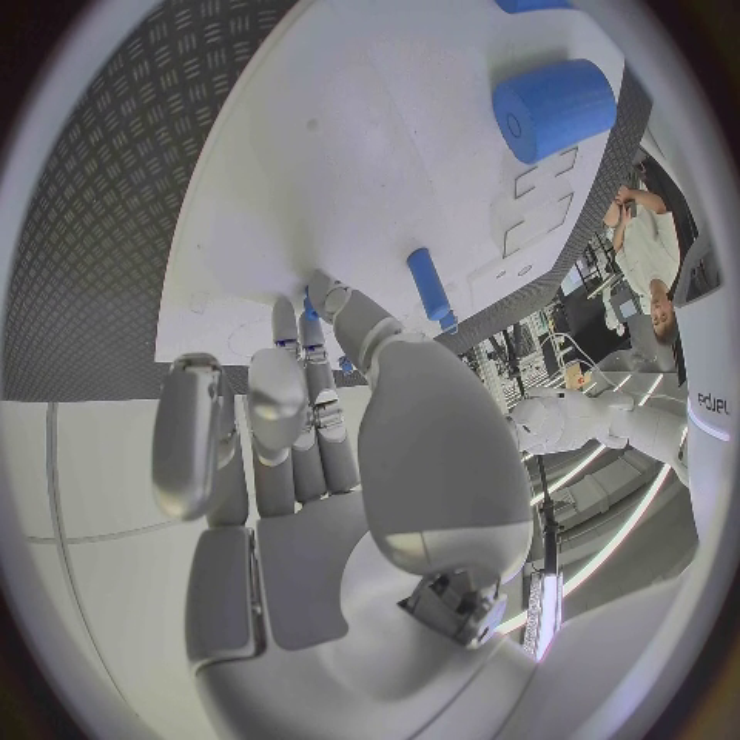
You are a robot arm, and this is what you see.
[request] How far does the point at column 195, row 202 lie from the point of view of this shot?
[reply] Roughly 62 mm.
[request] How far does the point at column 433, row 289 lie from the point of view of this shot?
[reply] 125 mm.
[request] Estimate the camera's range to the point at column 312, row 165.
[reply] It's roughly 72 mm from the lens.
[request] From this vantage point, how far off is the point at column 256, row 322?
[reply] Looks like 161 mm.
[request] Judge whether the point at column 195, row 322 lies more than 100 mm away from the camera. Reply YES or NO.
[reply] YES.
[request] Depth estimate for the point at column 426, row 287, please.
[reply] 128 mm, roughly.
